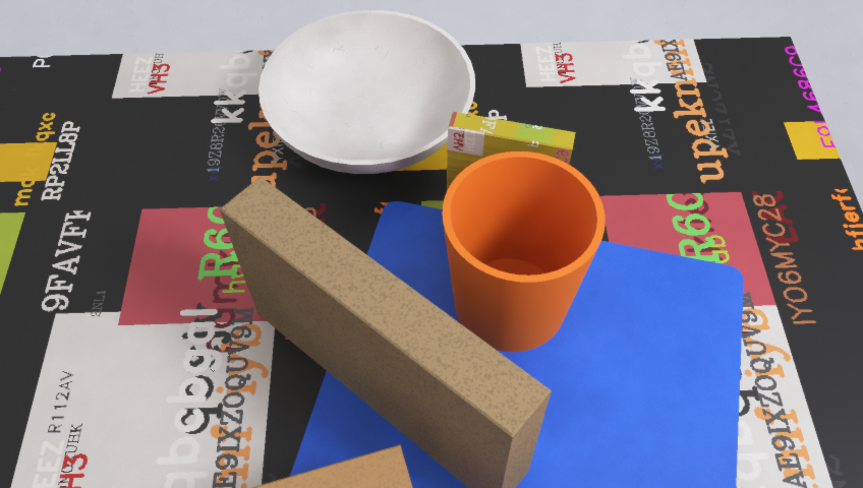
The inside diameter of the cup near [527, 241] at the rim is 2.6 in.
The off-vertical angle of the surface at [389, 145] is 90°.
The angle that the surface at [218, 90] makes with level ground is 0°.
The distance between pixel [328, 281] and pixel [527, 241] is 5.4 in.
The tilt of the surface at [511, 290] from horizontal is 85°.
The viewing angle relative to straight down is 34°.
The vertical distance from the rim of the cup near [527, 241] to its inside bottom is 3.0 in.
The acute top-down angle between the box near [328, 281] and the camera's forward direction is 49°.
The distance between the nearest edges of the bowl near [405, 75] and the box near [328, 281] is 2.4 in.
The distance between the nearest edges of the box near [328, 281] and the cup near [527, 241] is 1.2 in.
